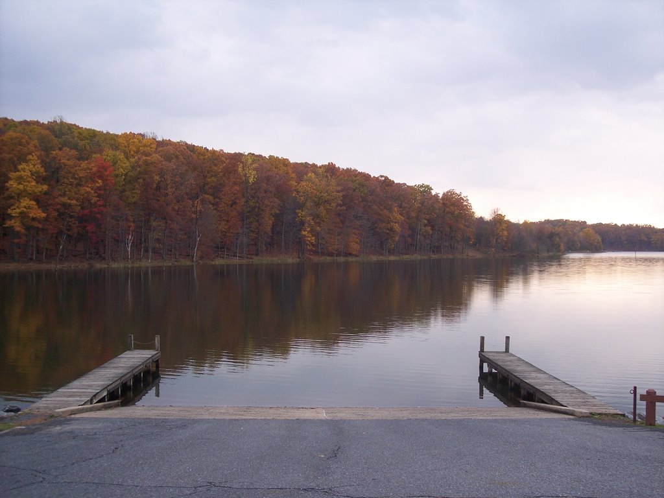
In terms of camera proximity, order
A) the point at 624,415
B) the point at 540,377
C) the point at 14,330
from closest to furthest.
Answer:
1. the point at 624,415
2. the point at 540,377
3. the point at 14,330

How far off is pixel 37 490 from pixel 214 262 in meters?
59.7

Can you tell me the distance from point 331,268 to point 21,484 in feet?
190

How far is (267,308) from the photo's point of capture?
28578 millimetres

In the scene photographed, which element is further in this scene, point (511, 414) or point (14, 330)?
point (14, 330)

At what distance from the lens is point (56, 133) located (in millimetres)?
62125

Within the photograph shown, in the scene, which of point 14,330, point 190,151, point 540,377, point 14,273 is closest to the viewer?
point 540,377

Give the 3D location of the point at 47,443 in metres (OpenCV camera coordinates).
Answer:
(-4.35, 2.97, 7.72)

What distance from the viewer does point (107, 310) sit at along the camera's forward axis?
86.0 feet

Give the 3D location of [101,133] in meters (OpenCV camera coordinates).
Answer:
(-31.38, -15.67, 68.75)

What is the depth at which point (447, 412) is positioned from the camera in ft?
35.0

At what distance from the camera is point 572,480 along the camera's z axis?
6348mm

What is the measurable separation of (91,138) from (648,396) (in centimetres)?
7176

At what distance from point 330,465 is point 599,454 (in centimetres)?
397

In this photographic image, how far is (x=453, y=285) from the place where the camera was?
43.1m

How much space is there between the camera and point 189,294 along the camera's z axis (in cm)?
3331

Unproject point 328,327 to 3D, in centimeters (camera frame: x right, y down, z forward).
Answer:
(-17, 362, 2342)

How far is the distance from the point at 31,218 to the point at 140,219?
1233 cm

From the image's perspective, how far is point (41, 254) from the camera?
5234 cm

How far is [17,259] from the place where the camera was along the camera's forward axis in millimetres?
49438

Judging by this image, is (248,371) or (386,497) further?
(248,371)

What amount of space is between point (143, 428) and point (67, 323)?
53.9 ft

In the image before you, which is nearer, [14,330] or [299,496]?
[299,496]
